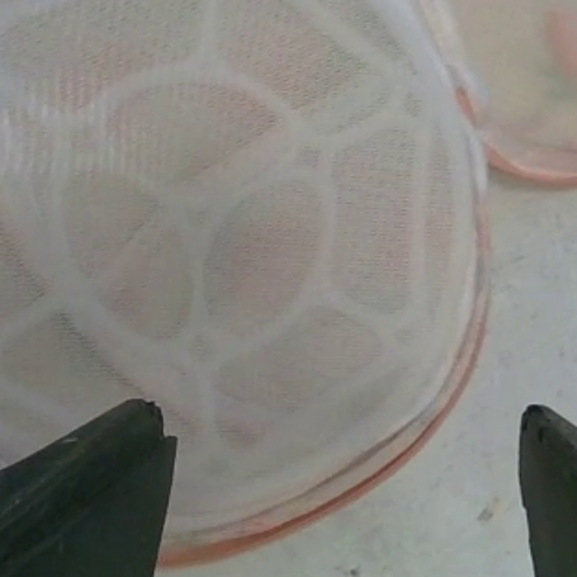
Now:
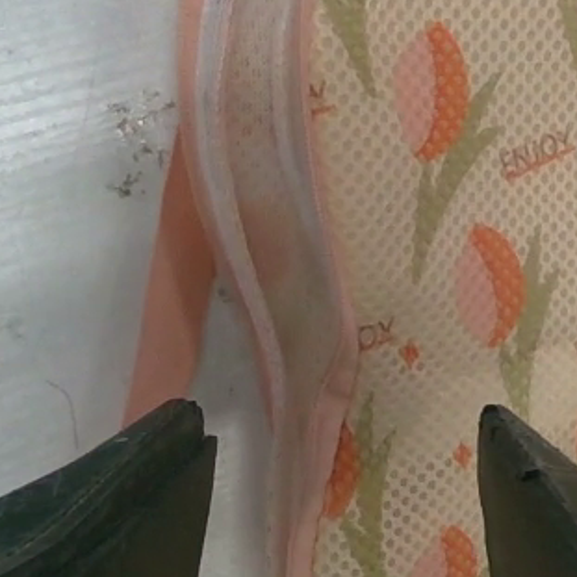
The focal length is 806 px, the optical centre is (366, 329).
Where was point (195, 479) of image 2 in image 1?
on the gripper
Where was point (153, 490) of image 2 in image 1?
on the gripper
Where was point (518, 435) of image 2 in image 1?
on the gripper
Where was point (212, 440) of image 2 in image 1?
on the gripper
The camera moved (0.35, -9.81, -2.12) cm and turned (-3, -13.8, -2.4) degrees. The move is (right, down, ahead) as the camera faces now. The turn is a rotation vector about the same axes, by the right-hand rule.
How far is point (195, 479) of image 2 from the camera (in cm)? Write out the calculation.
Match in image 1: it moves with the camera, so can't triangulate
Depth ≈ 13.1 cm
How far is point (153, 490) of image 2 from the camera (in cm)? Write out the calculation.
Match in image 1: it moves with the camera, so can't triangulate
Depth ≈ 10.7 cm
